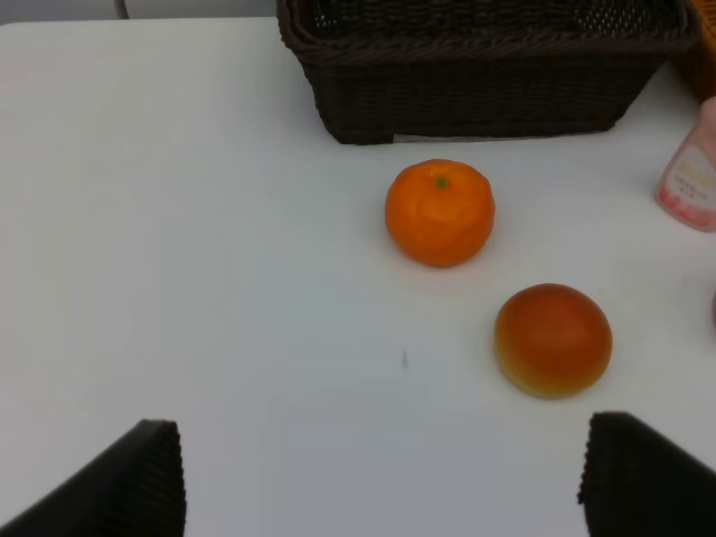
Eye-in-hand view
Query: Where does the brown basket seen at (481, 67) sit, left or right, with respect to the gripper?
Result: right
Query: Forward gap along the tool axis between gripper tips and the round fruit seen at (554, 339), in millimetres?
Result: around 211 mm
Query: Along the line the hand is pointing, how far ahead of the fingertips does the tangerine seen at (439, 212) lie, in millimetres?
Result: around 291 mm
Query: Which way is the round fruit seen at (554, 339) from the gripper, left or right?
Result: right
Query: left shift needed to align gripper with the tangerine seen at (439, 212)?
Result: no
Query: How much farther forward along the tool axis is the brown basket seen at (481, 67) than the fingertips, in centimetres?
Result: around 35.7 cm
